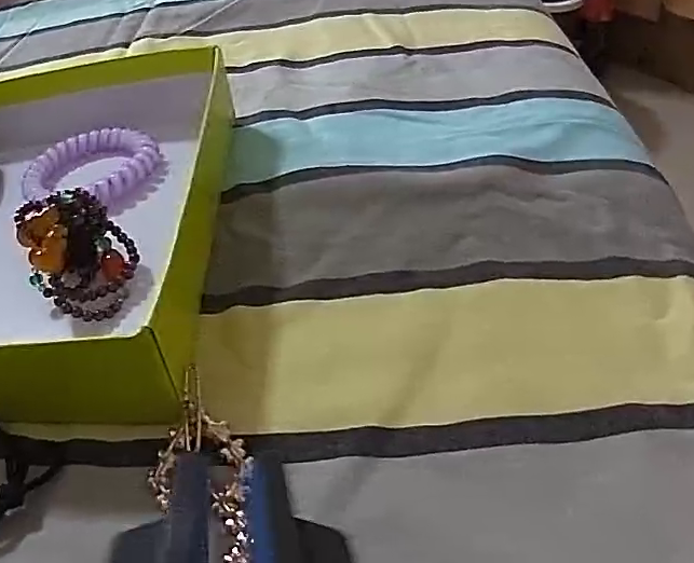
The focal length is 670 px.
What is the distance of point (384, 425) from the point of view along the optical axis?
0.516 feet

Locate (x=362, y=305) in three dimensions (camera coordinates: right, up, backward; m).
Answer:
(0.004, -0.007, -0.185)

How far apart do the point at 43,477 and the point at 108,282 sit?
64 millimetres

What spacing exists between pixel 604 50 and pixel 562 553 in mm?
1438

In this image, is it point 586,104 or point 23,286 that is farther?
point 586,104

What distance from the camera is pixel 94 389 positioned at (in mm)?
148

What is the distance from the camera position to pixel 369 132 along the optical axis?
24.9 centimetres

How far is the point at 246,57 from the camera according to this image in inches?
12.26

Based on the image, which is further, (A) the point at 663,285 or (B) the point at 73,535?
(A) the point at 663,285

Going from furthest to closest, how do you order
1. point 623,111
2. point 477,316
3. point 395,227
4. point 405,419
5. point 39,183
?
point 623,111, point 39,183, point 395,227, point 477,316, point 405,419

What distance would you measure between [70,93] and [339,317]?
159mm

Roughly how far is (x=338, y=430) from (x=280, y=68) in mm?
197

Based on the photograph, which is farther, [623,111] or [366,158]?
[623,111]

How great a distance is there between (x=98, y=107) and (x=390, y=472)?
19.4 centimetres

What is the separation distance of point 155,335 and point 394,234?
0.089 meters

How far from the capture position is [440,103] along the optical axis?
0.265 meters

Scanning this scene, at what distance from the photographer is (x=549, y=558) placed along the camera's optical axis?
5.10 inches

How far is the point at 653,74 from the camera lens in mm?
1311

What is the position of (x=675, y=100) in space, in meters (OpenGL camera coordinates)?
(0.708, 0.377, -1.252)

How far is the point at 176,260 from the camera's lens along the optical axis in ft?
0.526

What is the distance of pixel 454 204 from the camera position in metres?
0.212

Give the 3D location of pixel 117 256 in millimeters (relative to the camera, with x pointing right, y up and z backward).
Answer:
(-68, 8, -190)

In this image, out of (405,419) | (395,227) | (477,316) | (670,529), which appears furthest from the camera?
(395,227)
